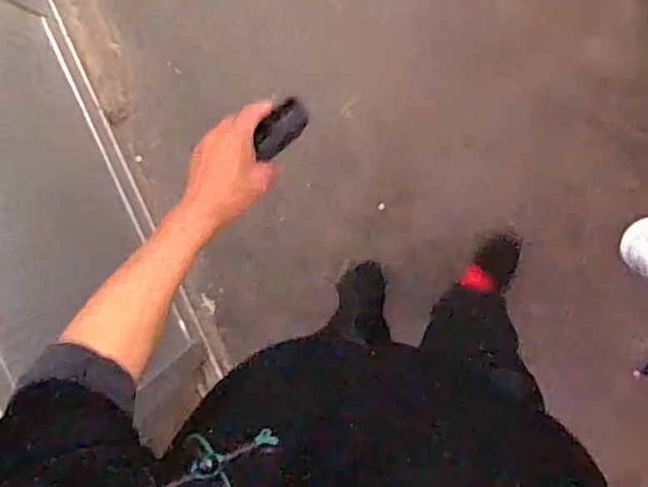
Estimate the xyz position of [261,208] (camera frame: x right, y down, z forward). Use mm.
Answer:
(-139, -78, 1399)

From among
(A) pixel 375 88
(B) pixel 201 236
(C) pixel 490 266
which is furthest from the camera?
(A) pixel 375 88

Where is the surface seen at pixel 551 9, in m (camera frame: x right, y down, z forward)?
(0.472, -0.484, 1.309)

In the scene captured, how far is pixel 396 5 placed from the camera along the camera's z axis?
139.8cm

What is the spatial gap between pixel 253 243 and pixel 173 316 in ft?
0.766

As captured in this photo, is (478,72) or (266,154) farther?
(478,72)

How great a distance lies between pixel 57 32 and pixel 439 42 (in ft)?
2.694

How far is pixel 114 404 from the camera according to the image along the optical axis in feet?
1.534

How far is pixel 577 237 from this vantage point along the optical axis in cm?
134.7

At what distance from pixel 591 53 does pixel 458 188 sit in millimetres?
379

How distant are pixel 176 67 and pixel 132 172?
10.10 inches

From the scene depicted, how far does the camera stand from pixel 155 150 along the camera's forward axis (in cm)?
145.0

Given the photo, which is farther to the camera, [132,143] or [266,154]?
[132,143]

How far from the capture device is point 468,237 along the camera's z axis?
1.380 metres

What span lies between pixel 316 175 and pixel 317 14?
1.173 ft

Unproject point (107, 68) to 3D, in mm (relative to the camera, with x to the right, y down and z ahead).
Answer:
(-486, -391, 1417)

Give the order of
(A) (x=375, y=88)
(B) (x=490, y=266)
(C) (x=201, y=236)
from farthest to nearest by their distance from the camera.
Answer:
(A) (x=375, y=88), (B) (x=490, y=266), (C) (x=201, y=236)

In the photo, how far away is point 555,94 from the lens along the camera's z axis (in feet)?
4.332

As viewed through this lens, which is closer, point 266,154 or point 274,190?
point 266,154

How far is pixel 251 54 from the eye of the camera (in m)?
1.410

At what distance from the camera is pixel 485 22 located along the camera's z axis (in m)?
1.350

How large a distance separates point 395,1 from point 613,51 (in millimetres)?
469

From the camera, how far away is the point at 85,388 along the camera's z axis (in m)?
0.450
